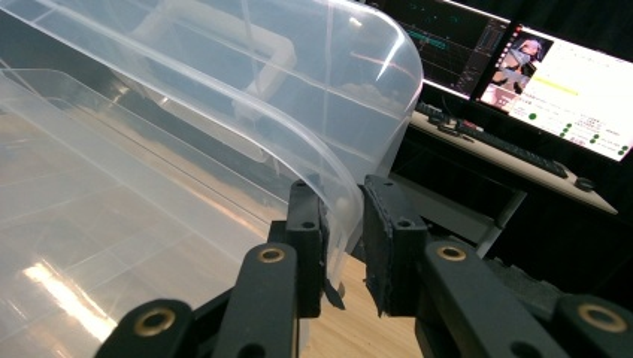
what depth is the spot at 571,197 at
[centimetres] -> 97.2 centimetres
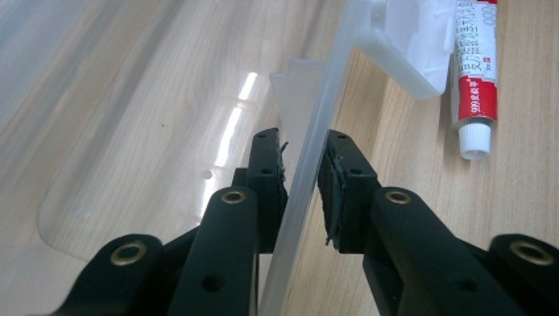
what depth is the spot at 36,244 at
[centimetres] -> 18.1 centimetres
